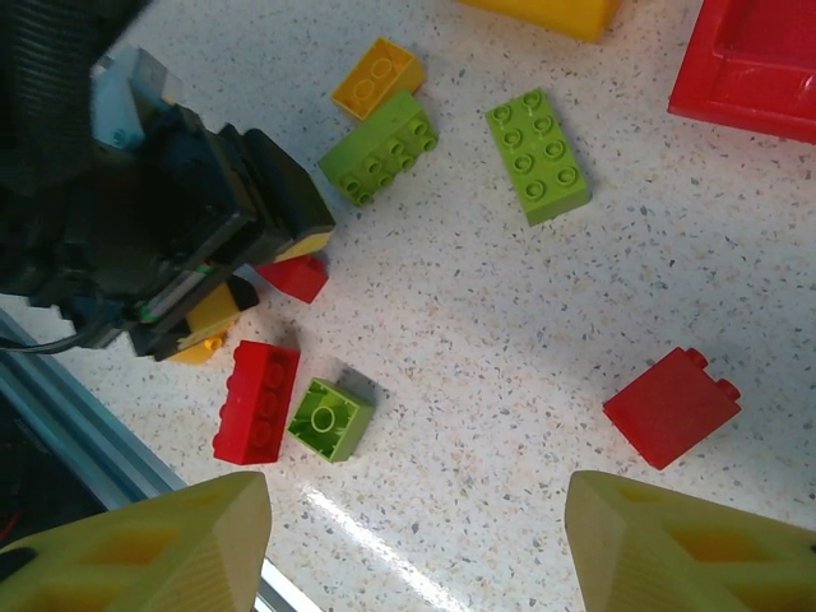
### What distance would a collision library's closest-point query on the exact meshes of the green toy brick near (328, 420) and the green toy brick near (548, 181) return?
approximately 4.8 inches

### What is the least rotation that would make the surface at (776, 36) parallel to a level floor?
approximately 2 deg

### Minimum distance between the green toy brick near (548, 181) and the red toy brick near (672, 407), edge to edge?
approximately 3.3 inches

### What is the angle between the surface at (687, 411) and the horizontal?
approximately 0 deg

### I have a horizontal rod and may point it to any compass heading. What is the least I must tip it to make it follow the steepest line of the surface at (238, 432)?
approximately 2 deg

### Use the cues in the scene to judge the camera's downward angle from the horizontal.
approximately 65 deg

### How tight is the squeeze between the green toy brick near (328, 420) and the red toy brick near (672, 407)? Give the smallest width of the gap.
approximately 4.4 inches

